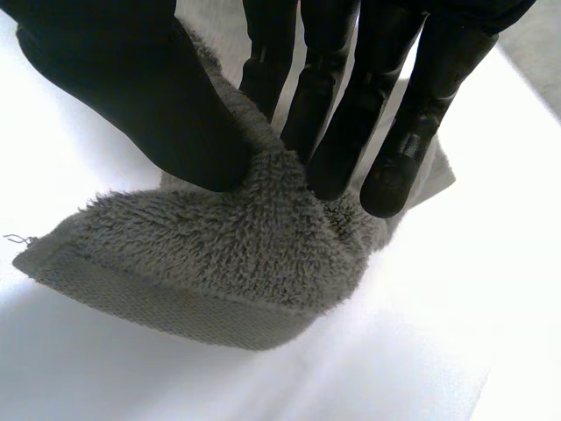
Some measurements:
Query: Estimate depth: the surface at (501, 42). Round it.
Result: The surface at (501, 42) is at a depth of 60 centimeters.
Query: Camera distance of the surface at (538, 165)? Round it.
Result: The camera is separated from the surface at (538, 165) by 49 centimeters.
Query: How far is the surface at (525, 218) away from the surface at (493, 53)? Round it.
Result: The surface at (493, 53) lies at a distance from the surface at (525, 218) of about 30 centimeters.
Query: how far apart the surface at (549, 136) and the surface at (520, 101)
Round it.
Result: The estimated distance from the surface at (520, 101) to the surface at (549, 136) is 7 centimeters.
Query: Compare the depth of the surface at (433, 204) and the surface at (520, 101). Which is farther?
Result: In this photo, of the surface at (433, 204) and the surface at (520, 101), the more distant one is the surface at (520, 101).
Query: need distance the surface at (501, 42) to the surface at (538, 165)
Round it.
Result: Straight-line distance, the surface at (501, 42) to the surface at (538, 165): 25 centimeters.
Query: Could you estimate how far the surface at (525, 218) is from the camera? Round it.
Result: The surface at (525, 218) lies at roughly 43 centimeters from the camera.
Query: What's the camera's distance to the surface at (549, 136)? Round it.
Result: Measured from the camera, the surface at (549, 136) is 54 centimeters away.
